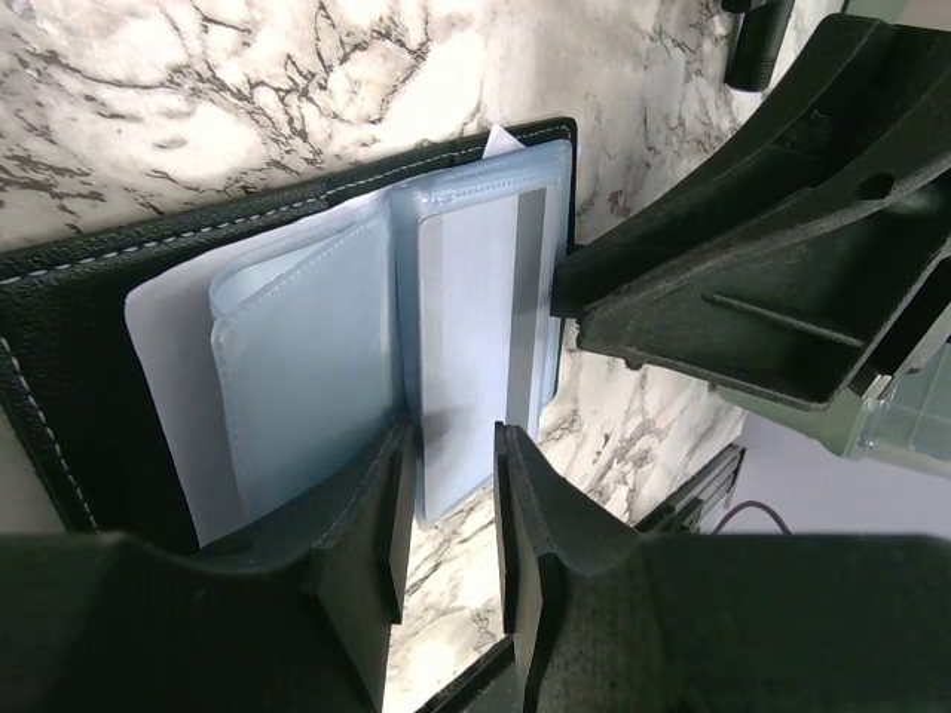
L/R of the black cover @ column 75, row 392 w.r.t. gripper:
left
